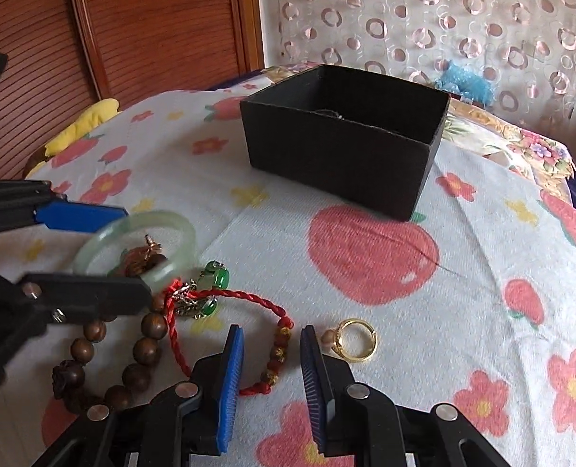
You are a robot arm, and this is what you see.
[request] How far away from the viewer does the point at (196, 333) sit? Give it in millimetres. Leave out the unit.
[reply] 131
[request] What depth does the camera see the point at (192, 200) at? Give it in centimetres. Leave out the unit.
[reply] 20.1
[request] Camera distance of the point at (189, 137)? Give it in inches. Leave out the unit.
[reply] 10.9
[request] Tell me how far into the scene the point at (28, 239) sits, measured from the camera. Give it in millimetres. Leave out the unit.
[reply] 188
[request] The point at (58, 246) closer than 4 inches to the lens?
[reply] no
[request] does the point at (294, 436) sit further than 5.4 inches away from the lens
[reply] no
